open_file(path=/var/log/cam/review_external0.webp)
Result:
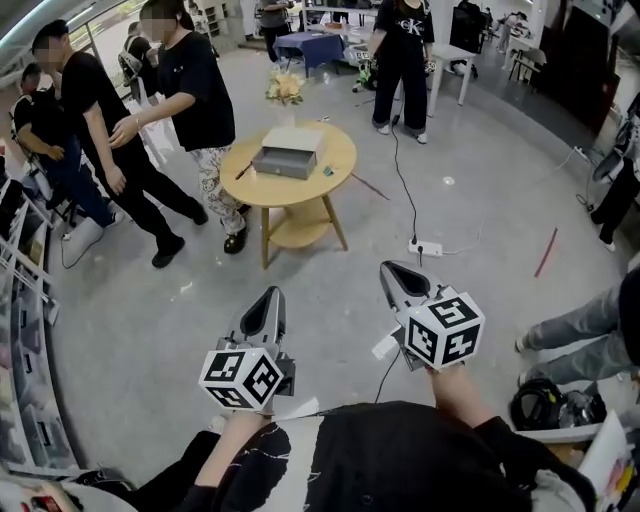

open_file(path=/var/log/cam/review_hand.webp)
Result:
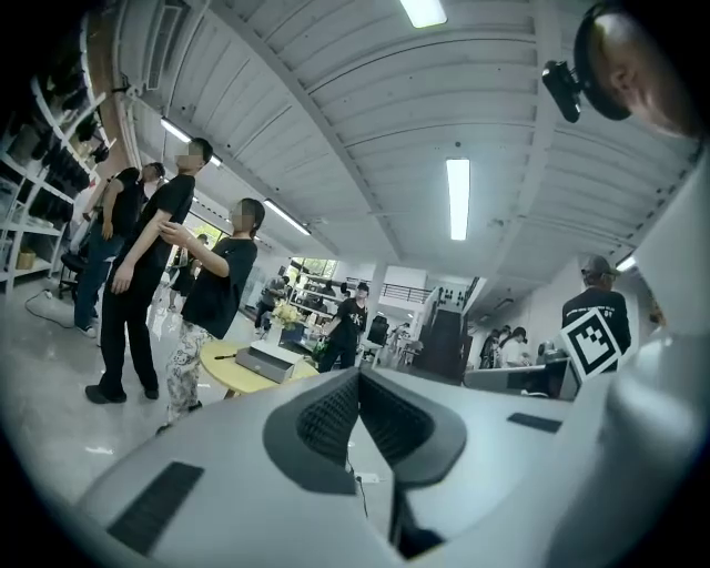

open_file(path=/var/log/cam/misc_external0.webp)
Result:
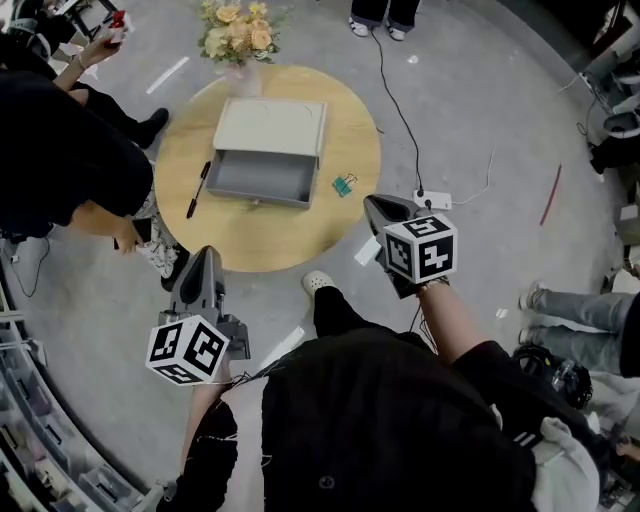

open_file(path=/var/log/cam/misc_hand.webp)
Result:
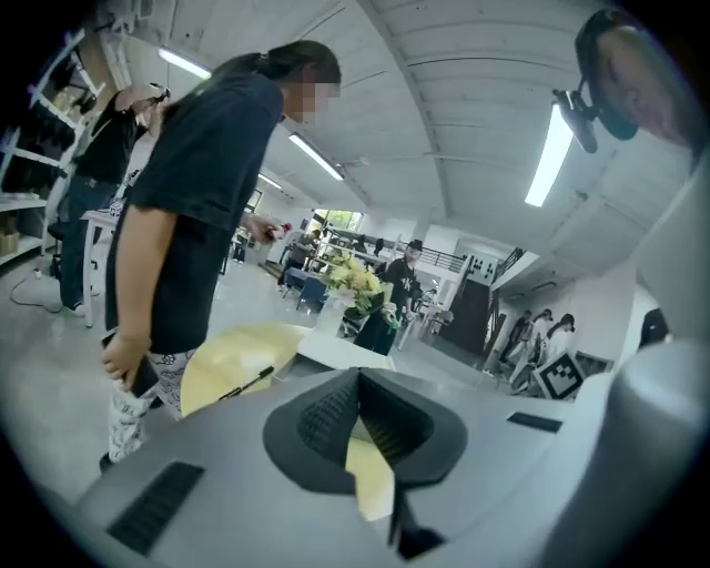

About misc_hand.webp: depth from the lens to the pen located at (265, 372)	0.31 m
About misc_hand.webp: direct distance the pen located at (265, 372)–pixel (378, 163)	3.18 m
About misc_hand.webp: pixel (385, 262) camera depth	2.97 m
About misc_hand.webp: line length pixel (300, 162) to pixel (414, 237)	3.00 m
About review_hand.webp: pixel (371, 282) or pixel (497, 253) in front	pixel (497, 253)
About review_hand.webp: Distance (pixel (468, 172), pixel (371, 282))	3.06 m
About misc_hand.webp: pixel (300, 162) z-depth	3.12 m
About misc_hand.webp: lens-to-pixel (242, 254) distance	4.35 m
